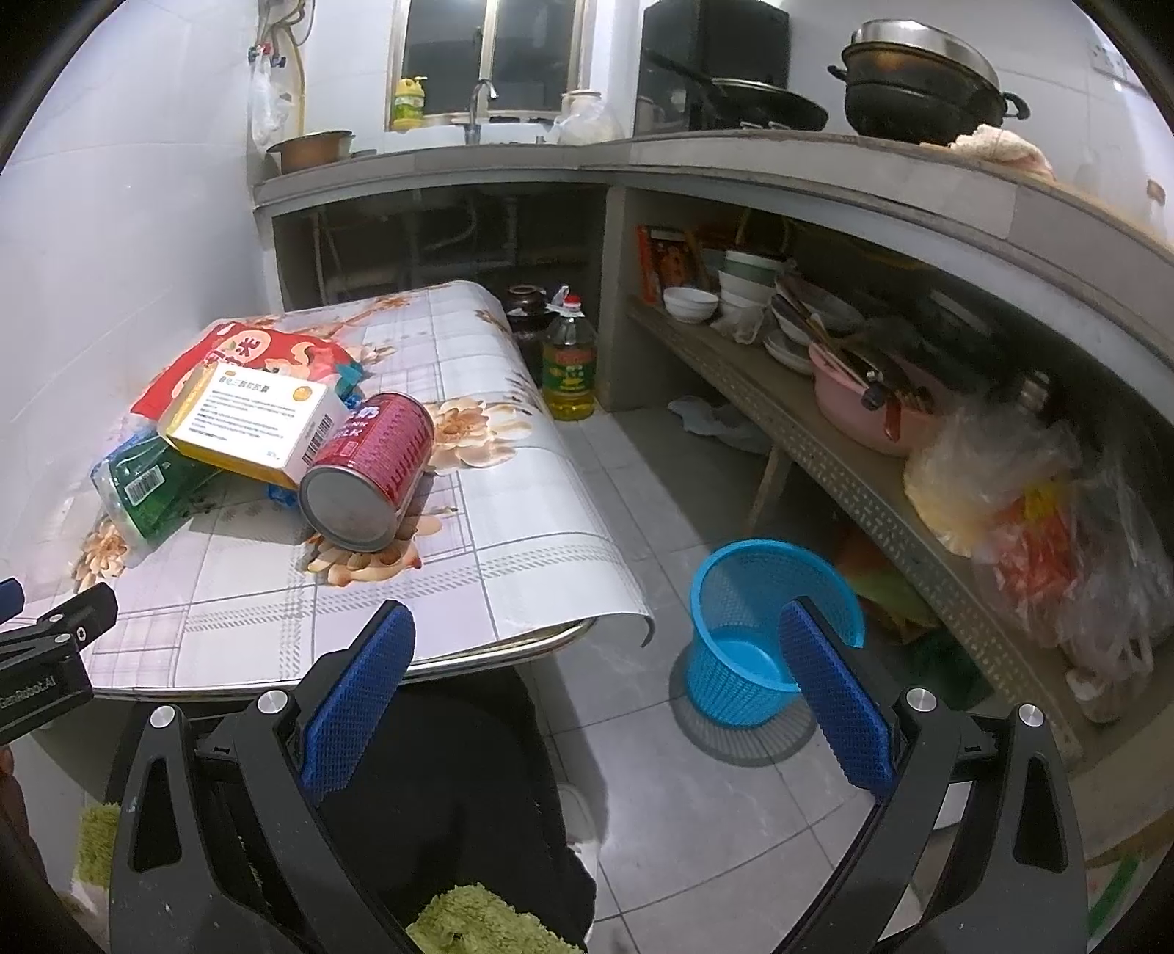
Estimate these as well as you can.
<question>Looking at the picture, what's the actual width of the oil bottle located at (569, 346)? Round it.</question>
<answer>14 centimetres</answer>
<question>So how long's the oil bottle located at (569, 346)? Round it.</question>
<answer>35 centimetres</answer>
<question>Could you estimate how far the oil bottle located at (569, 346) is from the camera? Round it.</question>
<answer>115 centimetres</answer>
